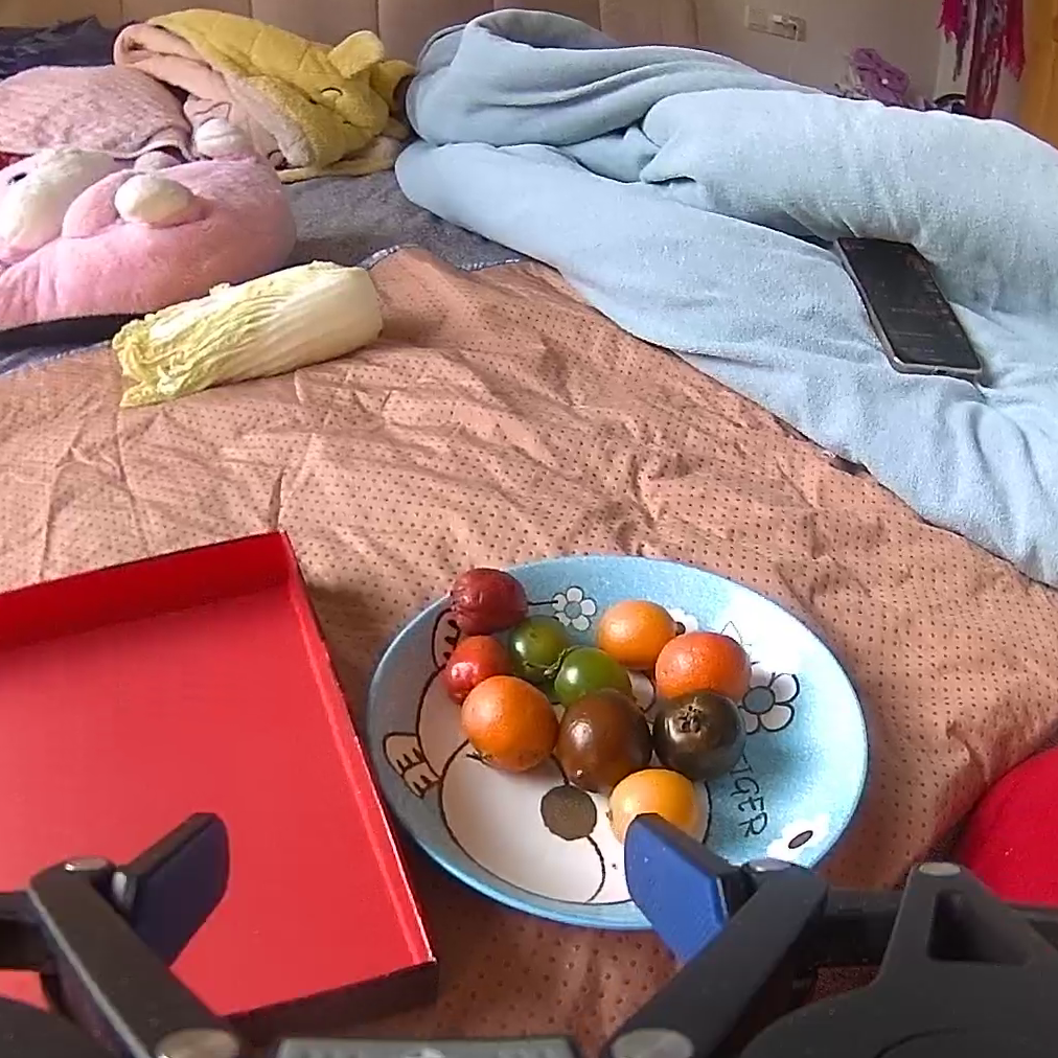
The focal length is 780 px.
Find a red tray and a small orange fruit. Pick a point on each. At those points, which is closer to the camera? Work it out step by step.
Red tray: at (17, 732), depth ~ 32.5 cm
Small orange fruit: at (510, 722), depth ~ 29.4 cm
Compare the depths: 29.4 < 32.5
Closer to the camera: small orange fruit
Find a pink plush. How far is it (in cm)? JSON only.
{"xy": [58, 236], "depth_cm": 60.7}
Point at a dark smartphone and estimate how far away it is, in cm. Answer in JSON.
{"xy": [912, 317], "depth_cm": 45.8}
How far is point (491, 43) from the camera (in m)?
0.708
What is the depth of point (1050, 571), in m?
0.350
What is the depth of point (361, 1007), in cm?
22.1
